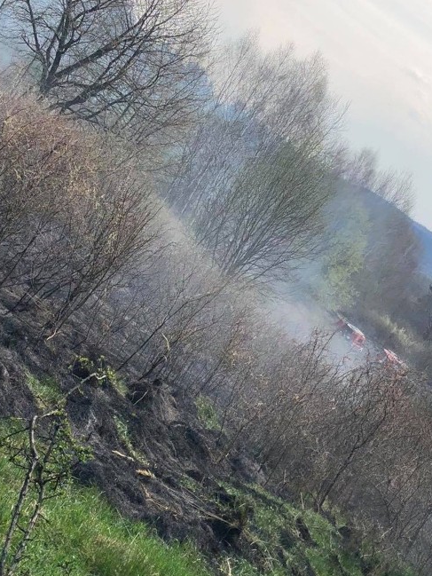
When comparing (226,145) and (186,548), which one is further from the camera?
(226,145)

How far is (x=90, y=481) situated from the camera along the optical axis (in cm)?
652

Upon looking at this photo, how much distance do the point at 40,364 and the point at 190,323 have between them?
4356 millimetres

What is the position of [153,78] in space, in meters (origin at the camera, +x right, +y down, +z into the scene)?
(-1.63, -5.49, 18.41)

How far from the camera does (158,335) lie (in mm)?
12853

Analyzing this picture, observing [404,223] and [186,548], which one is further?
[404,223]

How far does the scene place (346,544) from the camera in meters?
12.1

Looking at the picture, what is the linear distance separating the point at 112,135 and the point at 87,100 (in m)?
1.70

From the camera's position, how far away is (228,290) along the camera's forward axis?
20791mm

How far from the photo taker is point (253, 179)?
2879 cm

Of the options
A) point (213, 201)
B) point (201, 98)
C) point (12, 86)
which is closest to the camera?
point (12, 86)

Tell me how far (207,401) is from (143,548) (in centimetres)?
799

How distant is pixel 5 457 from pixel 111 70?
1434cm

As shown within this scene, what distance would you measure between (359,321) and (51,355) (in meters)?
42.5

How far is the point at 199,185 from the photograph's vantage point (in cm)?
3477

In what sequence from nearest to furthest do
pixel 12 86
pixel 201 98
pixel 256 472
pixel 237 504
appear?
pixel 237 504 → pixel 256 472 → pixel 12 86 → pixel 201 98

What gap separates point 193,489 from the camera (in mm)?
8541

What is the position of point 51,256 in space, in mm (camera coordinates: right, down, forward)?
(-2298, -434, 9740)

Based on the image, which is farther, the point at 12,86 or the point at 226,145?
the point at 226,145

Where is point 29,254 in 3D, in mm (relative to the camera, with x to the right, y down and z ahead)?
(-2718, -493, 10185)

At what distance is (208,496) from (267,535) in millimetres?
1060

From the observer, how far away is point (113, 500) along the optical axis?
650 cm

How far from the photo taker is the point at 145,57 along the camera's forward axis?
18.2m
